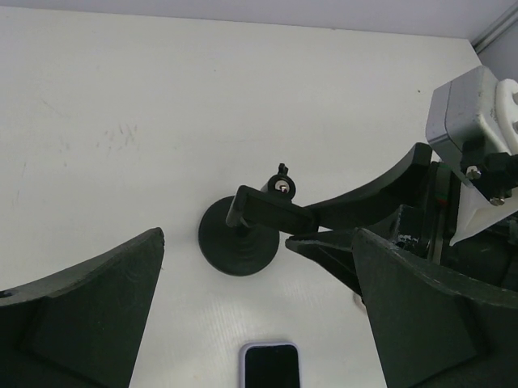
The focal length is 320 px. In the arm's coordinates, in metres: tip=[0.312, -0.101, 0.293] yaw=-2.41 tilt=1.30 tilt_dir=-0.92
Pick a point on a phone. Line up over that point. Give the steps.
Phone: pixel (269, 365)
Where the gripper would land: (197, 297)
Offset right in the picture ≈ 0.091 m
Offset up in the picture ≈ -0.078 m
Picture right, in the arm's axes = (cos(yaw), sin(yaw)) = (cos(-2.41), sin(-2.41)) = (-0.744, -0.668)
Picture up, in the arm's axes = (-sin(yaw), cos(yaw)) = (0.668, -0.744)
Move = offset right * picture right + offset up * picture up = 0.091 * (-0.744, -0.668) + (-0.078) * (0.668, -0.744) = (-0.120, -0.003) m
Target = tip + move = (0.312, -0.101) + (-0.120, -0.003) = (0.192, -0.104) m
Length of the move = sqrt((-0.120)^2 + (-0.003)^2) = 0.120 m
Already lined up (within 0.02 m)? 0.120 >= 0.02, so no
